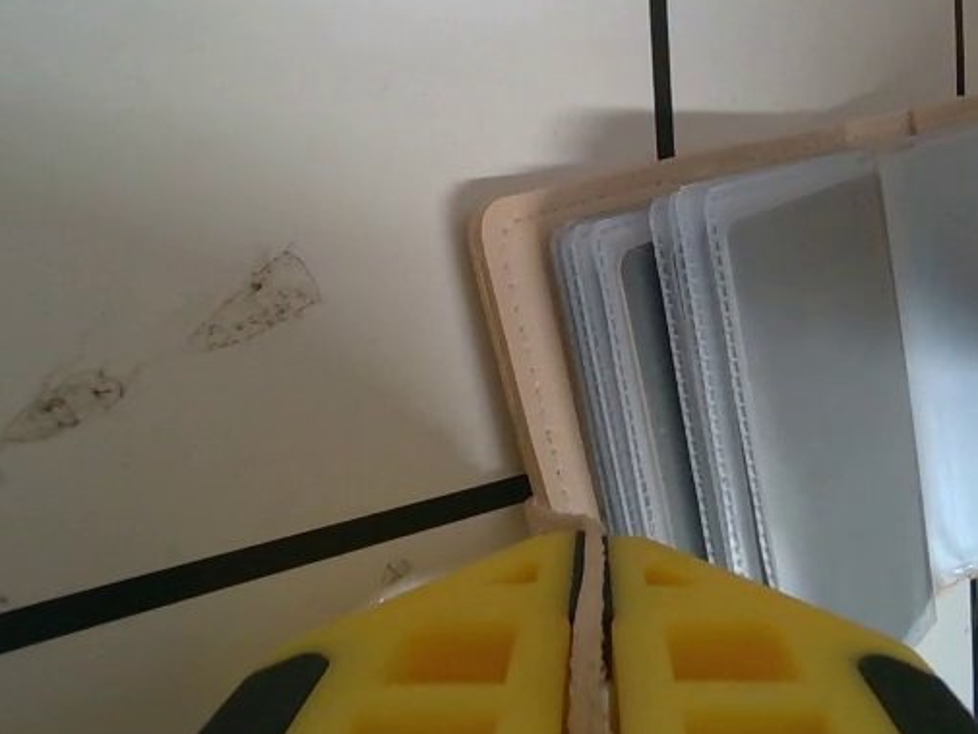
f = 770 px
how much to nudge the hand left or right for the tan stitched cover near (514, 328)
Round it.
Left by 1 cm
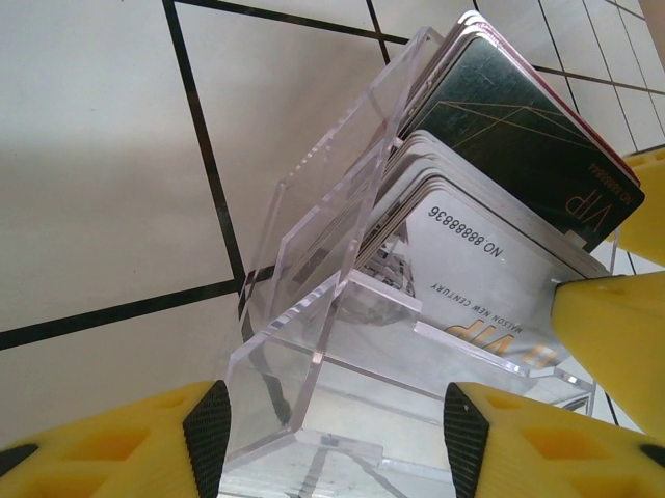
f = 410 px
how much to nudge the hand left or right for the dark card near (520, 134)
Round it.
Right by 5 cm
